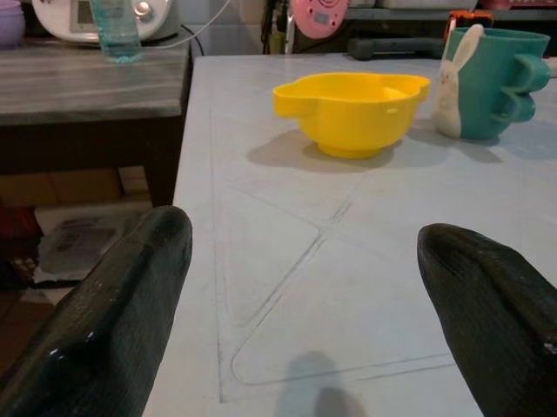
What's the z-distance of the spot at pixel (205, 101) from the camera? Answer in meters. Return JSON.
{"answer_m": 0.463}
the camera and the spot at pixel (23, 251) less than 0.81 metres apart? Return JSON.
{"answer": false}
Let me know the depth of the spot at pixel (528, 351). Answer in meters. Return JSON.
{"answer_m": 0.060}
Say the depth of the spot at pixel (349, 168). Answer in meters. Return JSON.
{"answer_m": 0.298}
